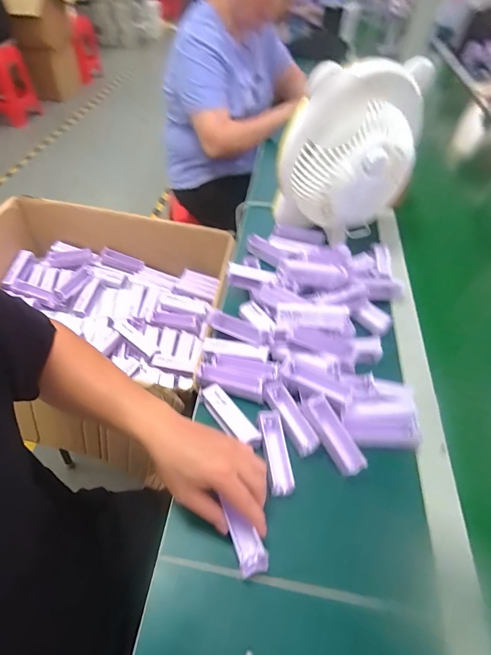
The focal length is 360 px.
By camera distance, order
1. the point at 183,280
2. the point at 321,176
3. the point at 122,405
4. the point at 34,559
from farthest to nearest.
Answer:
the point at 183,280
the point at 321,176
the point at 34,559
the point at 122,405

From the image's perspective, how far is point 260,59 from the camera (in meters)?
1.311

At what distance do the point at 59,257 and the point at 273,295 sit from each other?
54.3cm

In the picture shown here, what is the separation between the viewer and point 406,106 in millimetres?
707

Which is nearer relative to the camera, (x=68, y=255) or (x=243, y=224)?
(x=68, y=255)

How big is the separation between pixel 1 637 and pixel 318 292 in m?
0.661

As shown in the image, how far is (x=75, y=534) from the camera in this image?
48.8cm

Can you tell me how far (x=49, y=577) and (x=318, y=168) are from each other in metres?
0.775

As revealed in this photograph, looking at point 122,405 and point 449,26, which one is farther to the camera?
point 449,26

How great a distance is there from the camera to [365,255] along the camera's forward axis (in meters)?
0.752

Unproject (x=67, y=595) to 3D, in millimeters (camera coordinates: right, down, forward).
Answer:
(-249, 373, 416)

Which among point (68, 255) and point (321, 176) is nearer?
point (321, 176)

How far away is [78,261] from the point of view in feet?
2.742

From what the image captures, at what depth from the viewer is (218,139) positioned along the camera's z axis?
1166 millimetres

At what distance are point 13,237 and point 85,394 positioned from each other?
0.617m

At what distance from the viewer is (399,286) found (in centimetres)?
69.2

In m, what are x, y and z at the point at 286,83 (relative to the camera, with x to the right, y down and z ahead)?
(0.119, -0.792, 1.369)

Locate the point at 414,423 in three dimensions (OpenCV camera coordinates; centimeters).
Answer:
(21.2, 12.9, 47.3)

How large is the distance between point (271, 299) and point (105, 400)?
0.319 metres

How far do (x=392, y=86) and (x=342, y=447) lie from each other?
58.6cm

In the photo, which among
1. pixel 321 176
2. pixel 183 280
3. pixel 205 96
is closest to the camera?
pixel 321 176

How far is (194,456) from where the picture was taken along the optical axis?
0.340 m

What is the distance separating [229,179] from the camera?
1.348 meters
